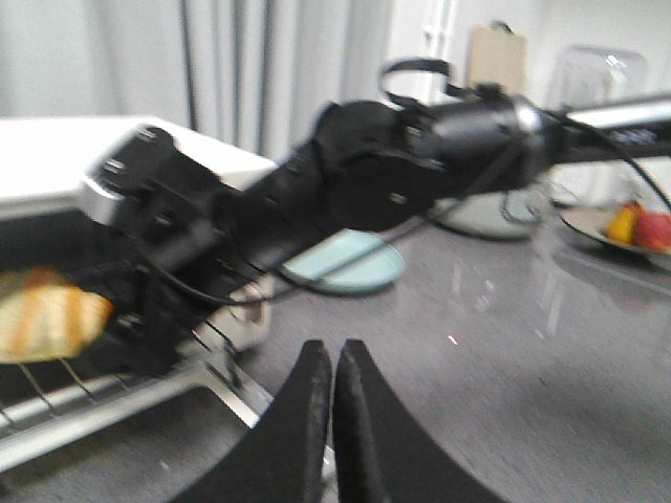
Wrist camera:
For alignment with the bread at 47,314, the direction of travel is left.
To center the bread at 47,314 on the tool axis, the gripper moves 185 mm to the left and 99 mm down.
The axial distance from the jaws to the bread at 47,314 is 205 mm.
